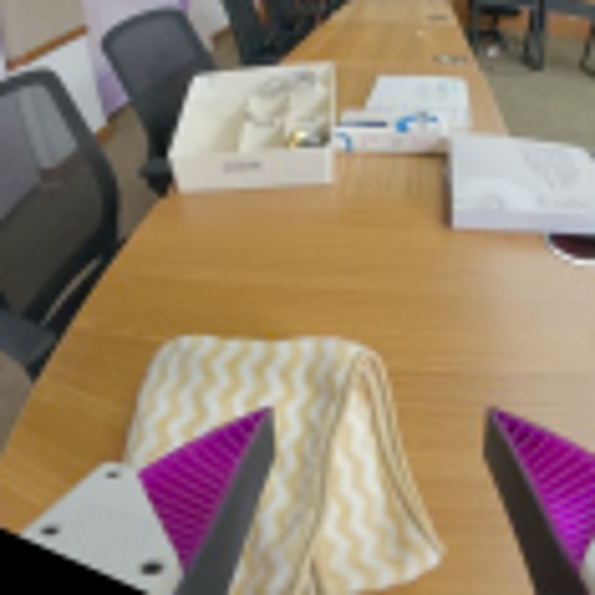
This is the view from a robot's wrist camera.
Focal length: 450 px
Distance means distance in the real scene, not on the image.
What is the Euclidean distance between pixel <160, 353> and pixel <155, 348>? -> ~9.6cm
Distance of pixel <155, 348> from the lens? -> ~39.2cm
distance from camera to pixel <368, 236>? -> ~46.6cm
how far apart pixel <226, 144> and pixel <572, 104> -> ~302.6cm
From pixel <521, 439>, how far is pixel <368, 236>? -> ~36.8cm
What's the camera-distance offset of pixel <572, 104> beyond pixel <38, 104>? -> ~169.6cm
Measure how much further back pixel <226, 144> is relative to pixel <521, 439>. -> ~50.0cm
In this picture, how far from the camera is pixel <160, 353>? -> ~30.2cm
